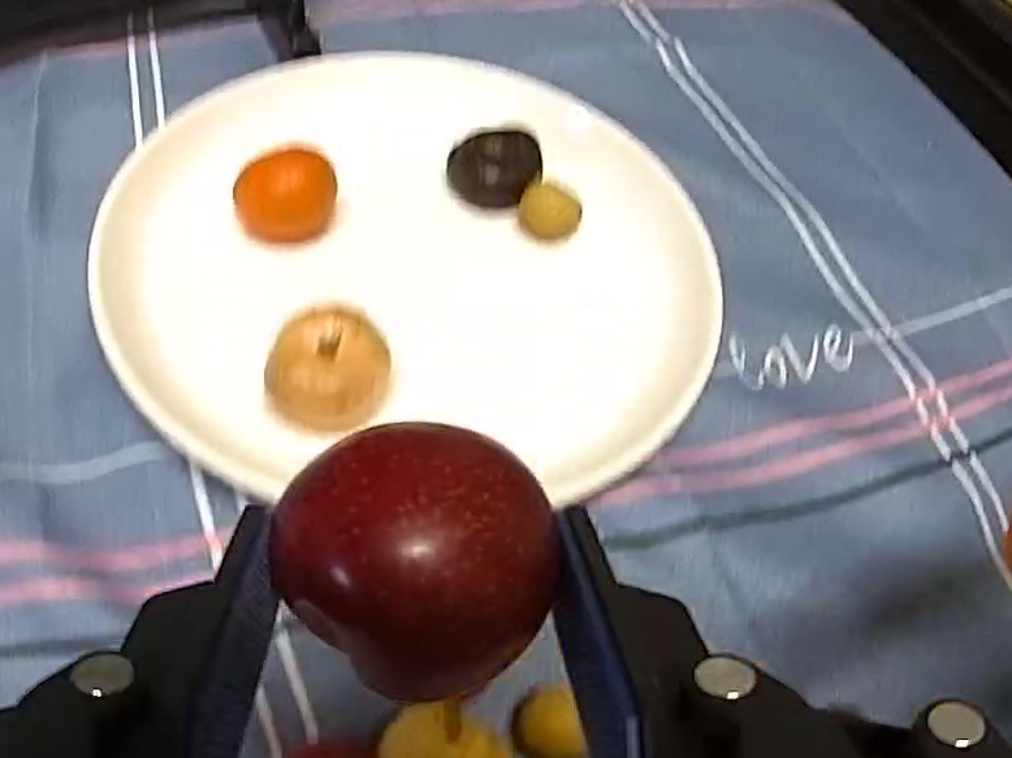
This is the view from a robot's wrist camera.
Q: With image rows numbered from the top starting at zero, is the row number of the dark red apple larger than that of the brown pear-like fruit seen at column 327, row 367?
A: yes
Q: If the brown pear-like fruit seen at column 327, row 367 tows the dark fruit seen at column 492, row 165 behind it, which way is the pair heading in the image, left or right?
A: left
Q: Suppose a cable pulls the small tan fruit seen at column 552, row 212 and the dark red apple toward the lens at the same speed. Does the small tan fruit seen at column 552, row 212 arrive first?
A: no
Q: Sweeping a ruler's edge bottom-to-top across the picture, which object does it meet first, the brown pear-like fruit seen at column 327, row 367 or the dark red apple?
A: the dark red apple
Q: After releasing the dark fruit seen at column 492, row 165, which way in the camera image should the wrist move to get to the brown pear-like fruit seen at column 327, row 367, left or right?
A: left
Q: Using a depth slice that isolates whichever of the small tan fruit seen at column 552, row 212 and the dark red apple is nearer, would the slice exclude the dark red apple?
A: no
